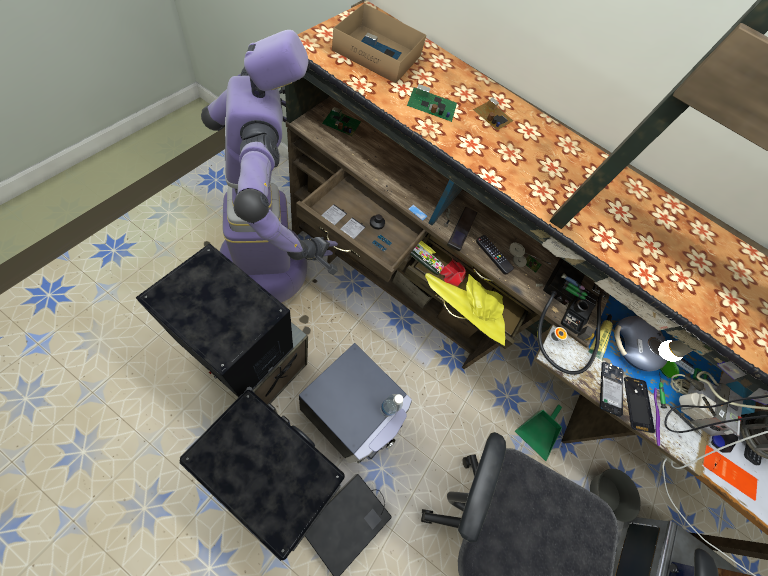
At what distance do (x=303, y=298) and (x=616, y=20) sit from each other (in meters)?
1.64

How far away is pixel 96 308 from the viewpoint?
5.758 ft

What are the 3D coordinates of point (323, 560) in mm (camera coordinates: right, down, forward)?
(-234, 1053, 1428)

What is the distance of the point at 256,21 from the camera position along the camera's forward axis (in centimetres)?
176.3

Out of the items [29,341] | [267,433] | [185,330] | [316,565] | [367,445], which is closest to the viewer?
[185,330]

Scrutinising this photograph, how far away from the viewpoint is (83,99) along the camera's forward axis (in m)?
1.93

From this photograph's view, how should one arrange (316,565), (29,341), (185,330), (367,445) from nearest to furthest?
1. (185,330)
2. (367,445)
3. (316,565)
4. (29,341)

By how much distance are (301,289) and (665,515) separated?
84.93 inches

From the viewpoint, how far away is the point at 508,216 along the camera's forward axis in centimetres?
110.7

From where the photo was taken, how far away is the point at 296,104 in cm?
140.3

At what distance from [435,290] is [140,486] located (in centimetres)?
141.4

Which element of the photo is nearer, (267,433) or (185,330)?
(185,330)

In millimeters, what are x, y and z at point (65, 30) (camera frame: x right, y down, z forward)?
(-1457, -1178, 1691)

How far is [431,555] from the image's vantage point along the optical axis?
5.140ft

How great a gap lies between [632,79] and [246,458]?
61.87 inches

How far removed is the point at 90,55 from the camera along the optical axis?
1831 millimetres

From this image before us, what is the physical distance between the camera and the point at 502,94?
4.191ft

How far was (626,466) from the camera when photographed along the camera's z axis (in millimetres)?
1902

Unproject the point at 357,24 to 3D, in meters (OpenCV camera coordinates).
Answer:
(-0.091, -0.904, 1.269)

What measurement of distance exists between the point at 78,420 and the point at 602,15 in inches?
92.48

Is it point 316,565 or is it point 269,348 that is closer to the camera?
point 269,348

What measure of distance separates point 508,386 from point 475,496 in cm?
104.7

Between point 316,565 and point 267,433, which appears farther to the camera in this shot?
point 316,565
